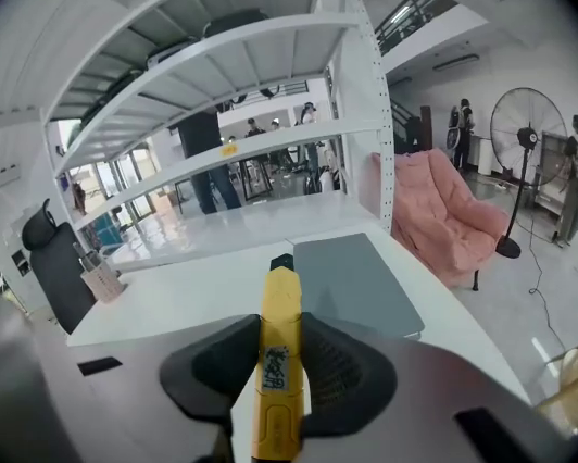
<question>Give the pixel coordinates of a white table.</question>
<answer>x=177, y=285</answer>
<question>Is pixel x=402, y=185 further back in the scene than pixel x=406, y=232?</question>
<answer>yes</answer>
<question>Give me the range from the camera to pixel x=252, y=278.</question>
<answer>0.315 m</answer>
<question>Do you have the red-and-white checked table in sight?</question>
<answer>no</answer>
